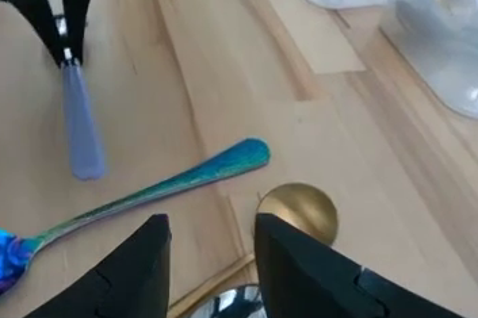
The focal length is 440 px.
If the box drawn around the iridescent spoon at 18,253 is expanded until it covers the gold spoon at 298,209 too, which vertical edge of the box stays where it was, the left or right one?
a) left
b) right

a

If a gripper meant to grasp the leftmost of the gold spoon at 298,209 or the iridescent spoon at 18,253 in the image slipped onto the other one, which did it end up grasping?
a) the iridescent spoon
b) the gold spoon

b

